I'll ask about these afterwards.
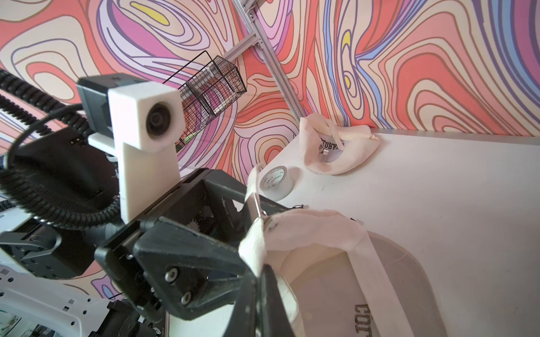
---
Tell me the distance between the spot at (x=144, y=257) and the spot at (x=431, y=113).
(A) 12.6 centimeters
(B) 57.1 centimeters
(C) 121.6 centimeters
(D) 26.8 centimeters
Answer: (B)
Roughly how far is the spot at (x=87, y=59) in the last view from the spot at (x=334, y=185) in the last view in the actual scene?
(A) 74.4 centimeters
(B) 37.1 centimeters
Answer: (A)
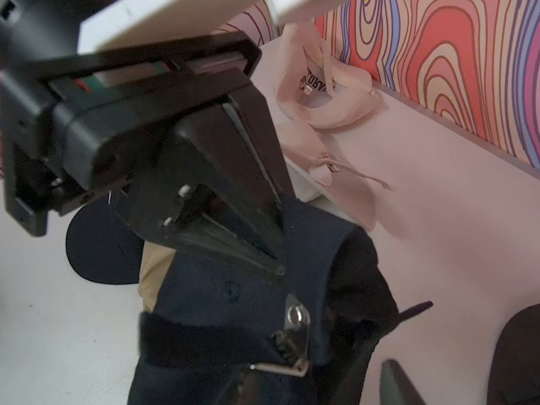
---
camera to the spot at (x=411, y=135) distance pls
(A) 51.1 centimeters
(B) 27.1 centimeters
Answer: (A)
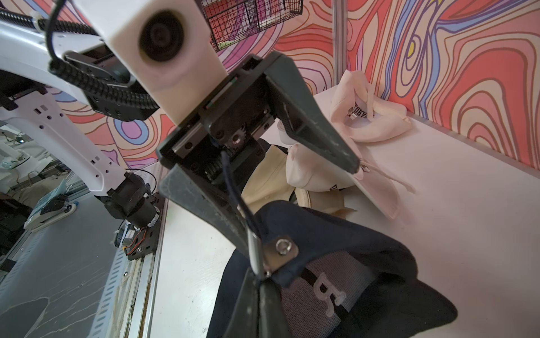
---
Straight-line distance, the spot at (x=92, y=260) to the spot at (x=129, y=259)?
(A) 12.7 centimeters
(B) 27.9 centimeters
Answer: (A)
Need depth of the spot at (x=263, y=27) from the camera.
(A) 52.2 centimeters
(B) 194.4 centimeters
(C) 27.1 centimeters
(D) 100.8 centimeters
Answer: (A)
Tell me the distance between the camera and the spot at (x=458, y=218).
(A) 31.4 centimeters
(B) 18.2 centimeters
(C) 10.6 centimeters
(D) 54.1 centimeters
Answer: (A)
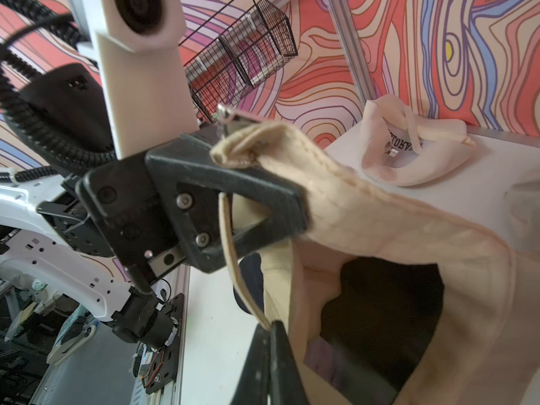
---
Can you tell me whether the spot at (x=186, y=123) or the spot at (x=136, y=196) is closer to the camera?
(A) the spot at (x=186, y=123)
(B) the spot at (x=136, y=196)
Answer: (B)
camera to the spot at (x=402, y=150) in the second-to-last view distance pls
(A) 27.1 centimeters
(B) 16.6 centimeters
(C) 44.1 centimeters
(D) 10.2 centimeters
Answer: (C)
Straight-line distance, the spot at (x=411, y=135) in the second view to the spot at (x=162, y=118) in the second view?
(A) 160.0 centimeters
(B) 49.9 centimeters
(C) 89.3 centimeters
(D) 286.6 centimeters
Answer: (B)
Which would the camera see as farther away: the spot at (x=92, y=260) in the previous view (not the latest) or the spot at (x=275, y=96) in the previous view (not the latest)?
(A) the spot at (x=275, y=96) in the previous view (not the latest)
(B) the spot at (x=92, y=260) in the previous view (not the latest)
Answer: (B)
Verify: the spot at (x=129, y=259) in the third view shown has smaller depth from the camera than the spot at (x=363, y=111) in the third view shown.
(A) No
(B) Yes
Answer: (B)
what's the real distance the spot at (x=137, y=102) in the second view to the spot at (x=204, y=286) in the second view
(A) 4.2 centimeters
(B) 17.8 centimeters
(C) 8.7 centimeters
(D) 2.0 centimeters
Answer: (C)
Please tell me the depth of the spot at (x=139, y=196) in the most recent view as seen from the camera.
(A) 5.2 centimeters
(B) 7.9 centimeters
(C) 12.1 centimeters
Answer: (C)
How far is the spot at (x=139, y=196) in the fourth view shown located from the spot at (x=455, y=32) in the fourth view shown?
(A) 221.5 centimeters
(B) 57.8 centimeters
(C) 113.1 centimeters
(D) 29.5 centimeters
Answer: (B)
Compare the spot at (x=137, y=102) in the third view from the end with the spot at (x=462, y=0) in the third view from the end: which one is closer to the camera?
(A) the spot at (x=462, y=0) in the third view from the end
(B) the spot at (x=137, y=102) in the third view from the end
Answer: (B)
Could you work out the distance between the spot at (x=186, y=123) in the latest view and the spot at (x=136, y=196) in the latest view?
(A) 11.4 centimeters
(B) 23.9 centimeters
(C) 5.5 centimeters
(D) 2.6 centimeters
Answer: (C)
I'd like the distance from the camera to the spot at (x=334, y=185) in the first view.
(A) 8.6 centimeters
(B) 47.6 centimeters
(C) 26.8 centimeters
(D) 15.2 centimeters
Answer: (B)
